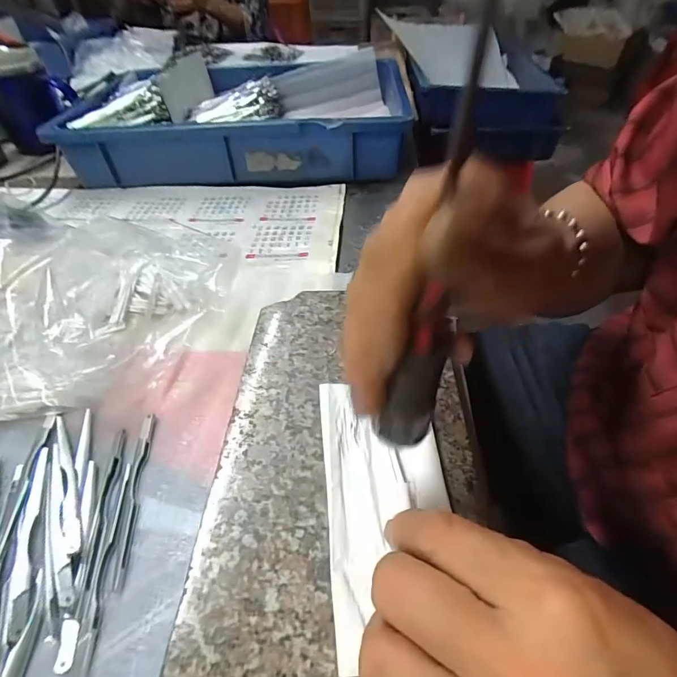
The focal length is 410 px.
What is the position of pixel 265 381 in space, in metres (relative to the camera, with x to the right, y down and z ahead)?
(-0.045, 0.027, 0.253)

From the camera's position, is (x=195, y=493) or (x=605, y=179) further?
(x=605, y=179)

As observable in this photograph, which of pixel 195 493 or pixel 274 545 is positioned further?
pixel 195 493

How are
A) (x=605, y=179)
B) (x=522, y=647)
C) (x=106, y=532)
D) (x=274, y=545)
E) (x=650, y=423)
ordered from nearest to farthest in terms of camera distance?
(x=522, y=647)
(x=274, y=545)
(x=106, y=532)
(x=650, y=423)
(x=605, y=179)

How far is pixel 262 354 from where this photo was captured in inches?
10.57

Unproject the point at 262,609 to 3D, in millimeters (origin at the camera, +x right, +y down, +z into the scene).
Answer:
(-31, 111, 168)

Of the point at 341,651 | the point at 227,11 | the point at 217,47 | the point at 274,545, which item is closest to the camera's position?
the point at 341,651

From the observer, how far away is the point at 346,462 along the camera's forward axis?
210 mm

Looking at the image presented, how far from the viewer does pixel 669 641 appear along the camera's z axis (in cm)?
11.7

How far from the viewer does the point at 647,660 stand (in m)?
0.108

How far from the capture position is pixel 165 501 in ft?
0.759

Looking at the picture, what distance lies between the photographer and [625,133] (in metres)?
0.264

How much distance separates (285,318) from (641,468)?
0.832 feet

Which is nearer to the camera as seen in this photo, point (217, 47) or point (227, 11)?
point (217, 47)

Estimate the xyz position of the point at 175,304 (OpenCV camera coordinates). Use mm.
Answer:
(-138, -29, 348)

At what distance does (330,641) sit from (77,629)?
0.120 metres

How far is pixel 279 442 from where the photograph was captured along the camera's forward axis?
0.731ft

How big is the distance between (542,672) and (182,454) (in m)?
0.210

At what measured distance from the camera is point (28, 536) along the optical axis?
21.7cm

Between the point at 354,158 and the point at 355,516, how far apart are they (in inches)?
16.45

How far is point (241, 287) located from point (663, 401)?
31.7 centimetres

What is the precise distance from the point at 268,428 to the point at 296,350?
0.195 ft

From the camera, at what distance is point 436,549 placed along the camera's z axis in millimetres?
138
